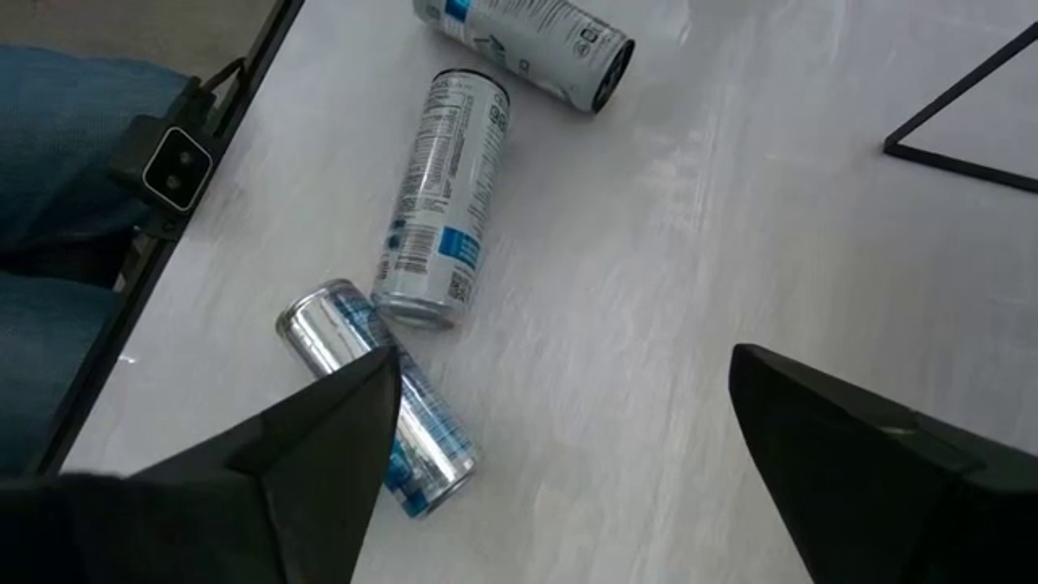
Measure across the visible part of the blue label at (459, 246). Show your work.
True size ~ 2.3 cm
Endpoints: (441, 238), (477, 254)
Size in pixels = sqrt((477 - 441)**2 + (254 - 238)**2) = 39 px
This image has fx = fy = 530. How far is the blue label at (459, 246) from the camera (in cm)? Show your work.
Depth = focal length * true size / size in pixels = 530 * 2.3 / 39 = 31.3 cm
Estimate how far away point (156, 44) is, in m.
1.278
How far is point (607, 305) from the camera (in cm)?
34.8
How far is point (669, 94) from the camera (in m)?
0.396
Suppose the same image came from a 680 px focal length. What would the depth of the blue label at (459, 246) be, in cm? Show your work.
Depth = focal length * true size / size in pixels = 680 * 2.3 / 39 = 40.1 cm
